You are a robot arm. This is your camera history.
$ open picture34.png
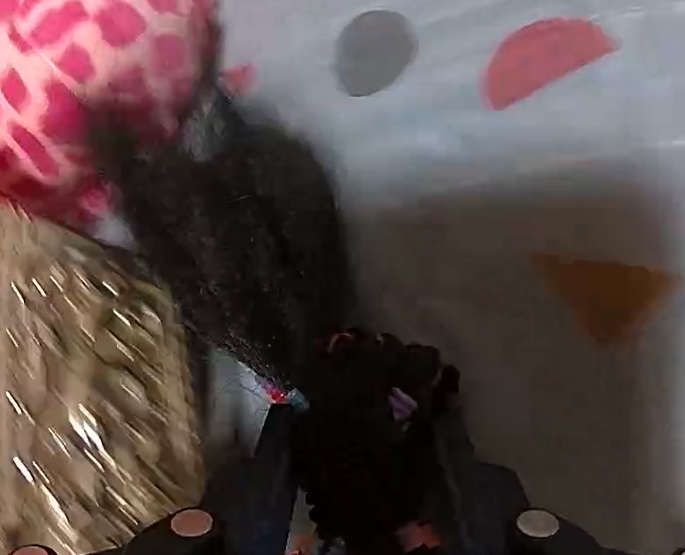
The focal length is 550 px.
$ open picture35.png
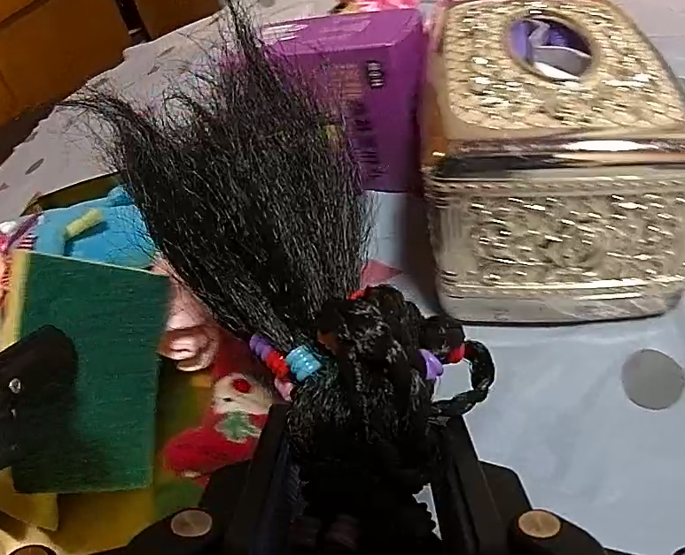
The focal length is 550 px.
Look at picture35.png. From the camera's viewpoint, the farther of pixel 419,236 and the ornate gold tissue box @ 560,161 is pixel 419,236.
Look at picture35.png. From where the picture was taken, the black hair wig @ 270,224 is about 4.6in away.
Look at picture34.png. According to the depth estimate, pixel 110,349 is 4.8in from the camera.
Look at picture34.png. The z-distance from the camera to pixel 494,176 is 4.7in.
